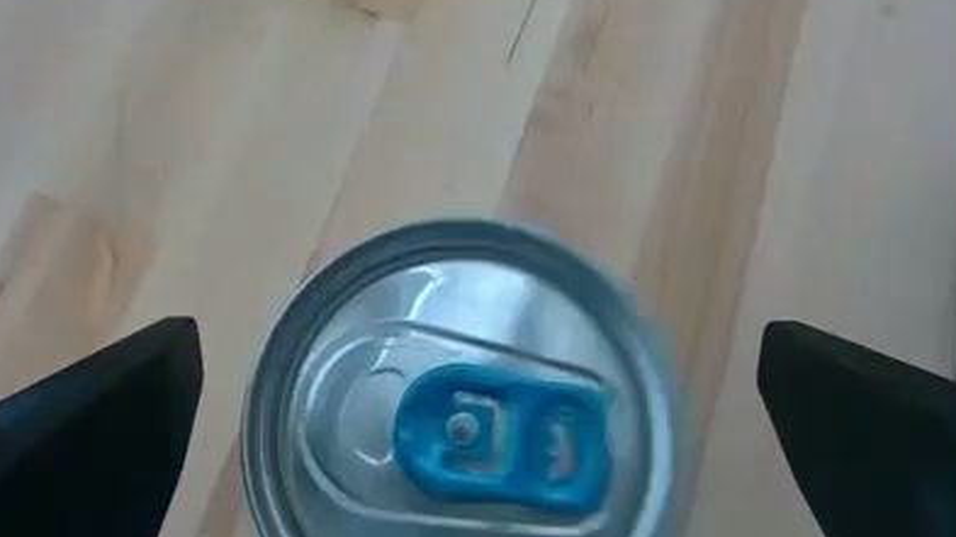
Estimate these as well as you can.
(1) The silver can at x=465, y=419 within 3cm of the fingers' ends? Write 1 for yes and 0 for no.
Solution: 1
